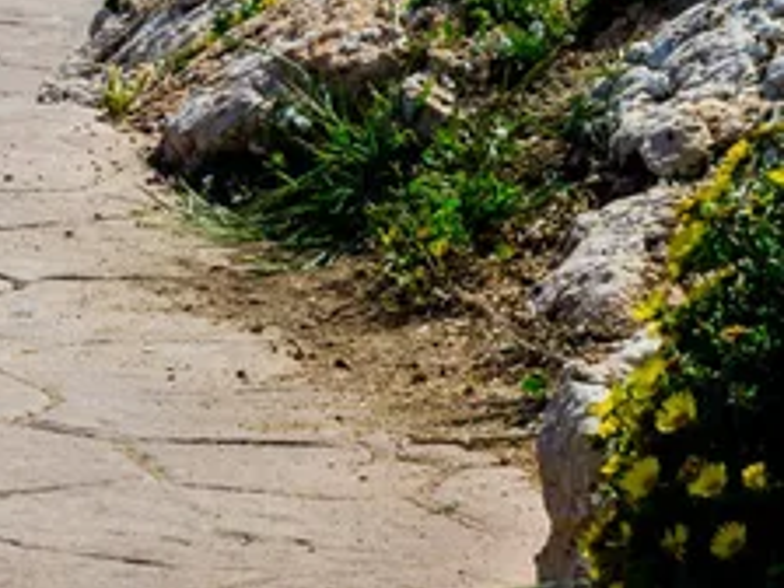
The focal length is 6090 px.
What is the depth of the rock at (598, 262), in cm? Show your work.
Edge pixels: (662, 185), (598, 342)
Actual size ~ 23.2 cm
Size in pixels = sqrt((662 - 598)**2 + (342 - 185)**2) = 170 px
Distance = focal length * actual size / size in pixels = 6090 * 23.2 / 170 = 831.1 cm
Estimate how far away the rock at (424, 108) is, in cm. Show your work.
Edge pixels: (427, 75), (427, 135)
Actual size ~ 9.4 cm
Size in pixels = 135 - 75 = 60 px
Distance = focal length * actual size / size in pixels = 6090 * 9.4 / 60 = 954.1 cm
